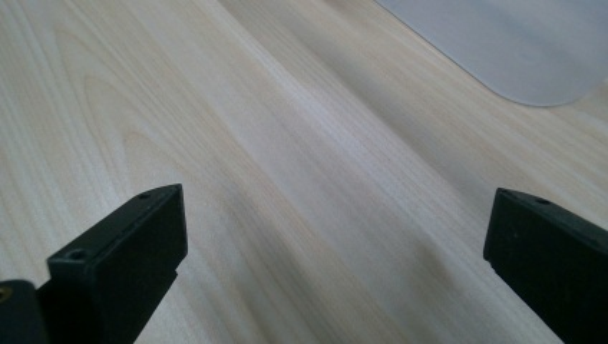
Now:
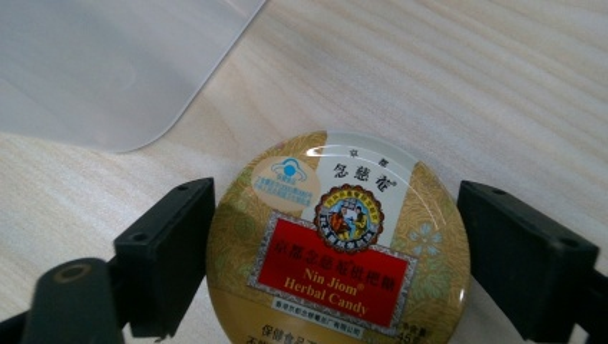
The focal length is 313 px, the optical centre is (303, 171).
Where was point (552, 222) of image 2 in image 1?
on the gripper
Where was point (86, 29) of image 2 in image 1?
[497, 20]
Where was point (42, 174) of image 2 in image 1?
[458, 106]
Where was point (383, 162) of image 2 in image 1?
out of view
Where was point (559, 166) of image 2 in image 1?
out of view
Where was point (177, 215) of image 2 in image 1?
on the gripper
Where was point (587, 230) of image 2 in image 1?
out of view
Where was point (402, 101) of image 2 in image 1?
out of view
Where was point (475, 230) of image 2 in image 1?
on the gripper
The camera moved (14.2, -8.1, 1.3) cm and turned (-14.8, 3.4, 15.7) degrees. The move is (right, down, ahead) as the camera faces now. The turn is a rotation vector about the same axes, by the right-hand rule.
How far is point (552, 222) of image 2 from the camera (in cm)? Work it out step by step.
Same point in image 1: it moves with the camera, so can't triangulate
Estimated depth ≈ 6.5 cm
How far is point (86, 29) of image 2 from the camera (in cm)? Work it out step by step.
Same point in image 1: (497, 20)
Lens distortion: small
With the camera's turn undone = (497, 20) rotated by (14.8, -3.4, -15.7) degrees = (441, -145)
Parallax in x = 441 - 86 = 355 px
Pixels from centre = 441 - 303 = 138 px
Depth = (focal length * move right - pixels from centre * move ahead) / parallax = (313 * 14.2 - 138 * 1.3) / 355 = (4444.6 - 179.4) / 355 = 4265.2 / 355 = 12.0 cm
